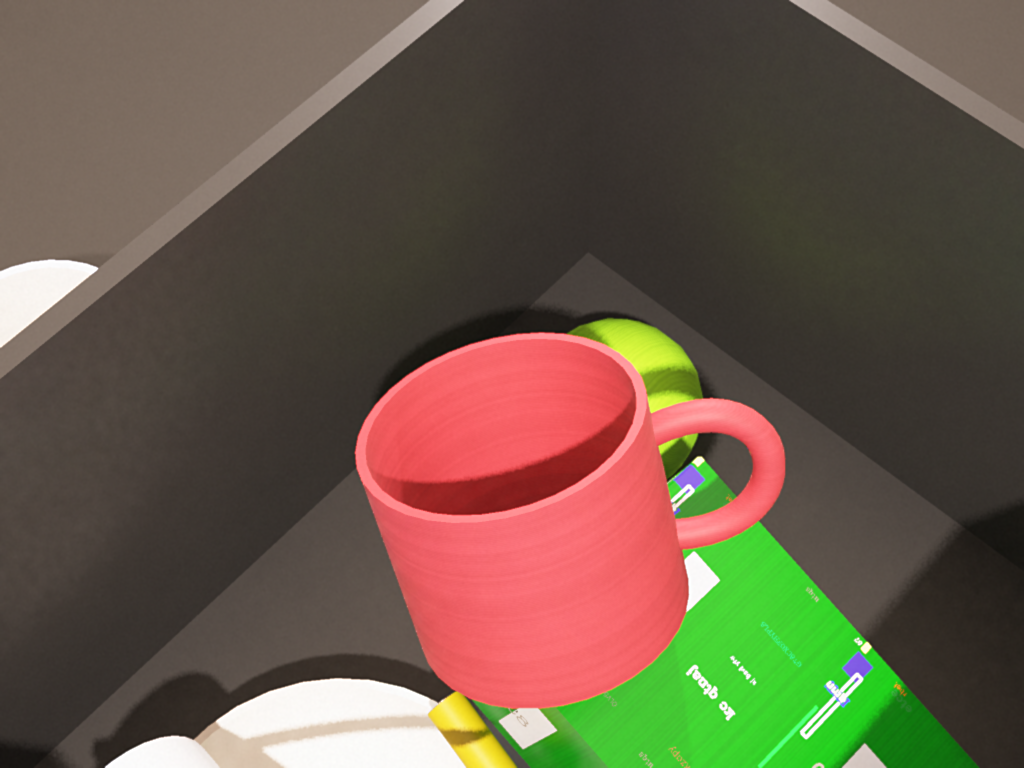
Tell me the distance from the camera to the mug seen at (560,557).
I'd say 0.495 metres.

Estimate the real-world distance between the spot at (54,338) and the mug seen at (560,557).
About 0.158 metres apart.

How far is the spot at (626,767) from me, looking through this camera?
Its depth is about 0.557 metres.

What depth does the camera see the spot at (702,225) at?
0.693 metres from the camera.

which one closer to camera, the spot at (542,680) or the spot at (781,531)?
That would be the spot at (542,680).

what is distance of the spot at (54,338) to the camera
Close to 0.502 metres.

